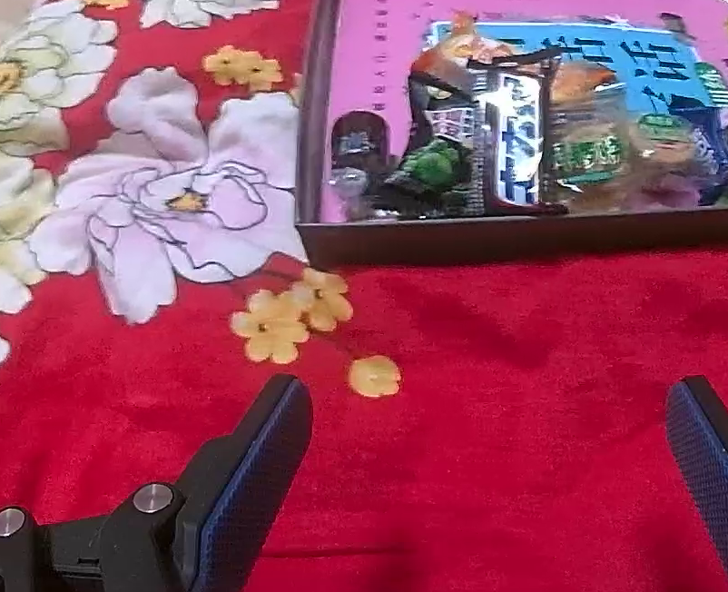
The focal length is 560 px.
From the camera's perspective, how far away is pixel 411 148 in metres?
0.228

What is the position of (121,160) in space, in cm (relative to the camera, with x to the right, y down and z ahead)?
(-13.6, -6.8, 28.1)

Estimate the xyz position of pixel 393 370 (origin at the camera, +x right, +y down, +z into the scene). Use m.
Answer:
(0.010, 0.027, 0.205)

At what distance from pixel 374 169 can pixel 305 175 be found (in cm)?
2.9

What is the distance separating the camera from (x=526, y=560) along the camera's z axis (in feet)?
0.553

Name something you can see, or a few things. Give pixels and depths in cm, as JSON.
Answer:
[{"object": "shallow dark box", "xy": [579, 241], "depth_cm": 20.6}, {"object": "red flowered blanket", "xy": [506, 340], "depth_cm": 20.3}]

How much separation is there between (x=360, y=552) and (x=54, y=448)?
0.132m

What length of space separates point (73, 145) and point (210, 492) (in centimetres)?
26.4

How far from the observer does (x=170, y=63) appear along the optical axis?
10.93 inches

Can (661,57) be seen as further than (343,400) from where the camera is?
Yes

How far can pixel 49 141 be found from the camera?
0.277 m

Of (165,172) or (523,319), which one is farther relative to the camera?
(165,172)

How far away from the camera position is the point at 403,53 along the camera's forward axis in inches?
11.53

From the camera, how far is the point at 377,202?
21.9 centimetres

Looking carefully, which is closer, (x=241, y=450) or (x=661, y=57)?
(x=241, y=450)

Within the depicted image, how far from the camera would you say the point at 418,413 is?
0.197 meters

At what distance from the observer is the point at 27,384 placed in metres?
0.208

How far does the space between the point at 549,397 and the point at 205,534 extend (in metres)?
0.149
